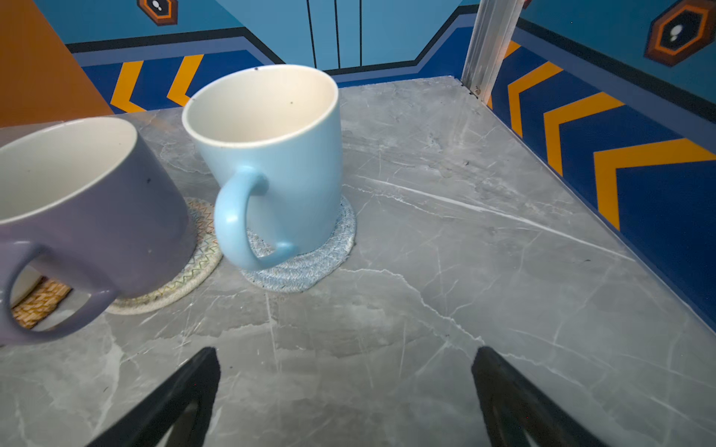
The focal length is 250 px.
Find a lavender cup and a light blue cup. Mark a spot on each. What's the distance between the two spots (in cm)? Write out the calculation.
Lavender cup: at (88, 216), depth ≈ 12.7 cm
Light blue cup: at (279, 155), depth ≈ 11.5 cm
Difference in the image plane ≈ 10.3 cm
Depth difference = 12.7 - 11.5 = 1.2 cm
Total distance = √(difference in the image plane² + depth difference²) = √(10.3² + 1.2²) = 10.4 cm
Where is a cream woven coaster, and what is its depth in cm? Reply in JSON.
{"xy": [185, 278], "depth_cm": 18.8}
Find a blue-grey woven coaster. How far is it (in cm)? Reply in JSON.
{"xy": [310, 271], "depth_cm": 18.9}
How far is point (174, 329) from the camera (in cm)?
17.2
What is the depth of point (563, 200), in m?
0.230
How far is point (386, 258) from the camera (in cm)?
20.0
